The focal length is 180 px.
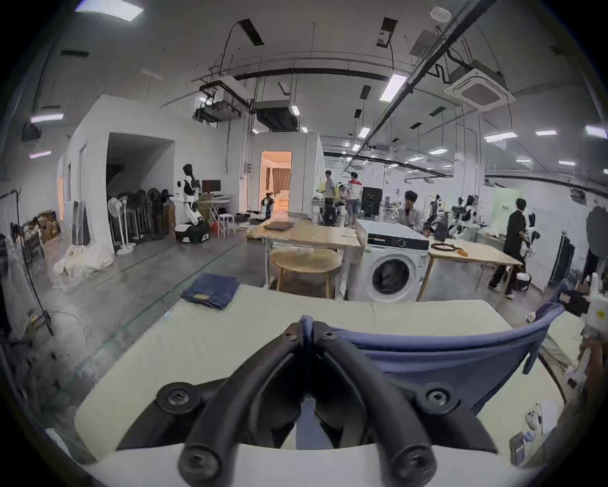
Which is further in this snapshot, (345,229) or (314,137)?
(314,137)

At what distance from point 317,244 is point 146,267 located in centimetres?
273.3

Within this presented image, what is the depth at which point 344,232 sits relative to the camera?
1782 millimetres

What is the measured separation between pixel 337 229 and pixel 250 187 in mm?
5359

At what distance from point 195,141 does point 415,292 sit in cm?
605.6

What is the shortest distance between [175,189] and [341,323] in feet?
16.145

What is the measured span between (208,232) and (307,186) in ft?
12.667

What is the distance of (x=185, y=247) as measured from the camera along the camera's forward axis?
306.1 cm

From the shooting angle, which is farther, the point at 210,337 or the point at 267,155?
the point at 267,155

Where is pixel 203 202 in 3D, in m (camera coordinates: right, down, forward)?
(-2.511, -1.030, 3.992)

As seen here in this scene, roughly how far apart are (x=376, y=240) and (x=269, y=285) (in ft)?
4.014

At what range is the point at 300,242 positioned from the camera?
149.1 cm

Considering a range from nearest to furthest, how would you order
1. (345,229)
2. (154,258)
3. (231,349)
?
(231,349) < (345,229) < (154,258)

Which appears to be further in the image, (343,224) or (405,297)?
(343,224)

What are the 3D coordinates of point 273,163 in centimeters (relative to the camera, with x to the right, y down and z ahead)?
(-119.2, -310.1, 647.7)

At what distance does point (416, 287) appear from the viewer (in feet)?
4.760

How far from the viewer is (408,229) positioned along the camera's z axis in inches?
64.39

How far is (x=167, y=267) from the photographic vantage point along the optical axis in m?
2.270

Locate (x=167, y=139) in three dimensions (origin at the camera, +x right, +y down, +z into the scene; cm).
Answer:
(-336.7, -258.1, 309.3)

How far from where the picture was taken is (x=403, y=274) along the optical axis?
1.463 metres

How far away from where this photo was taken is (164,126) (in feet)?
9.419

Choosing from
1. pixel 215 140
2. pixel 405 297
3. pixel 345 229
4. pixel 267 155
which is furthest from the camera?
pixel 267 155

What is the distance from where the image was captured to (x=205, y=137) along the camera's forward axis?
4.423m
